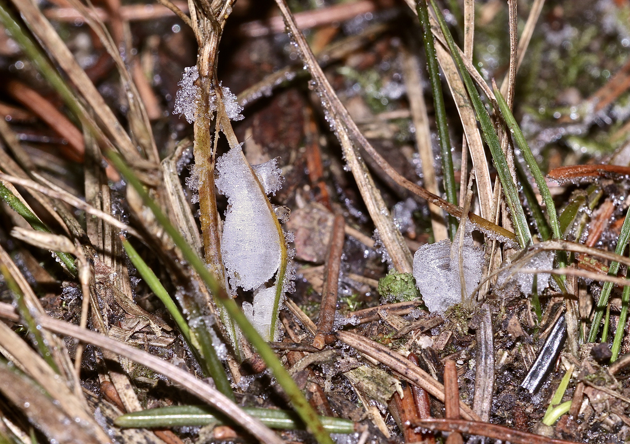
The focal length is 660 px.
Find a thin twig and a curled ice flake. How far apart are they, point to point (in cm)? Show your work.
Thin twig: at (423, 137), depth ≈ 6.6 cm
Curled ice flake: at (246, 224), depth ≈ 4.9 cm
Offset in the image plane ≈ 1.8 cm
Depth offset = 6.6 - 4.9 = 1.7 cm
Total distance = √(offset in the image plane² + depth offset²) = √(1.8² + 1.7²) = 2.5 cm
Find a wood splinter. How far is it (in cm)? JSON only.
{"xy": [331, 285], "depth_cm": 5.5}
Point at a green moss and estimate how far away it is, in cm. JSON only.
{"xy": [398, 287], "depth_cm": 5.3}
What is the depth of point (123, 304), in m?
0.051
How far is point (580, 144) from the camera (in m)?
0.068
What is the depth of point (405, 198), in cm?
6.2
